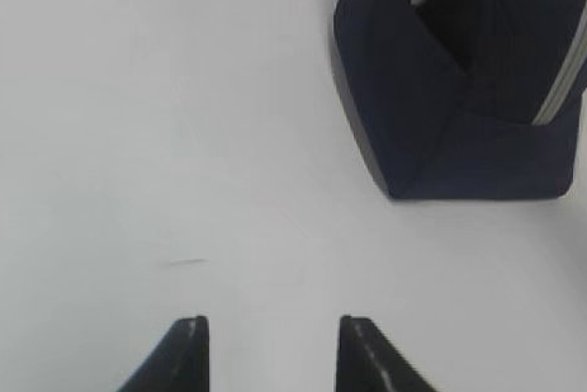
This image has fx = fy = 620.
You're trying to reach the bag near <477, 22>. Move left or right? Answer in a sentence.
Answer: Relative to the gripper, the bag near <477, 22> is on the right.
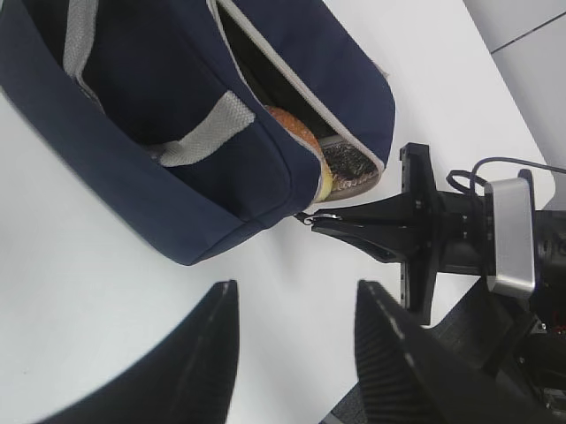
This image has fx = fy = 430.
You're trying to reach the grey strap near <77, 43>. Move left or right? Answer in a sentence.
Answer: Relative to the gripper, the grey strap near <77, 43> is on the left.
